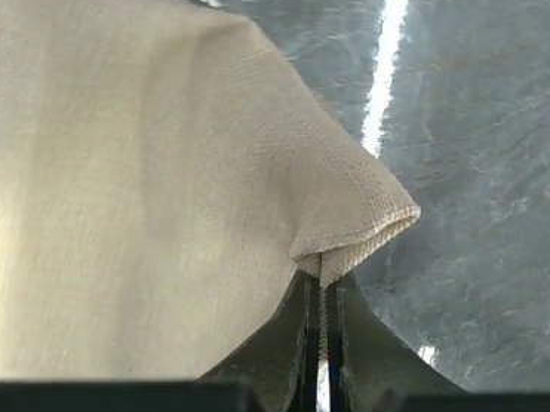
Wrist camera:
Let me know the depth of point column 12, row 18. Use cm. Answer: 17.3
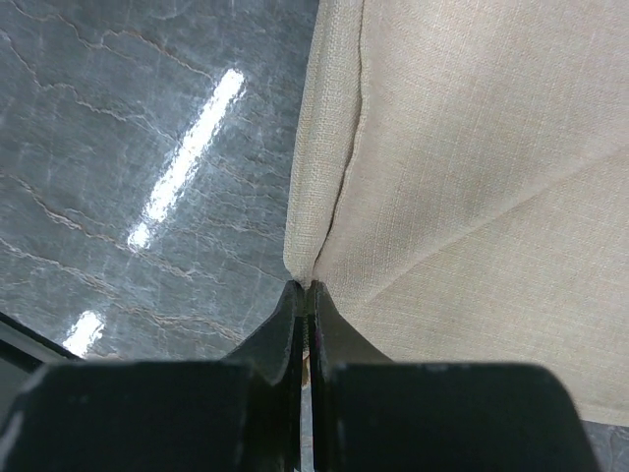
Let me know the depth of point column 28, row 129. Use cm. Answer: 17.5
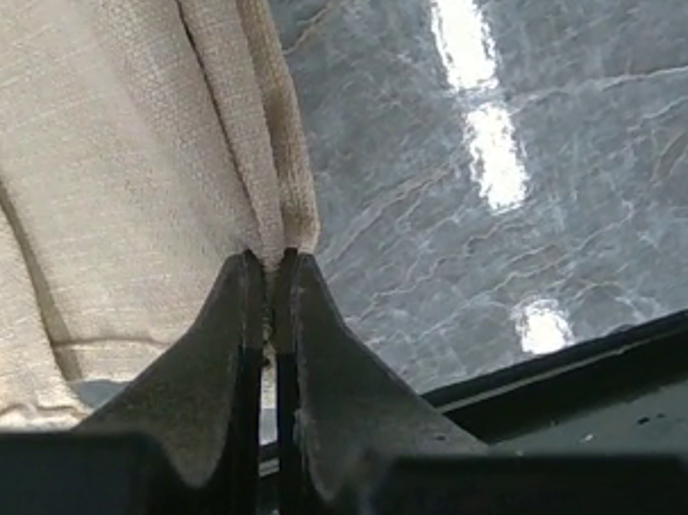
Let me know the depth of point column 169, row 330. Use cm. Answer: 20.6
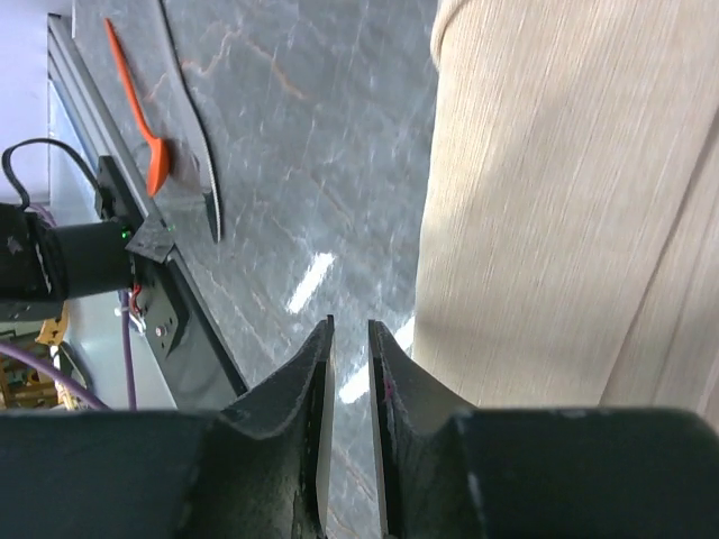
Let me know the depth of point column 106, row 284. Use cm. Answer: 37.0
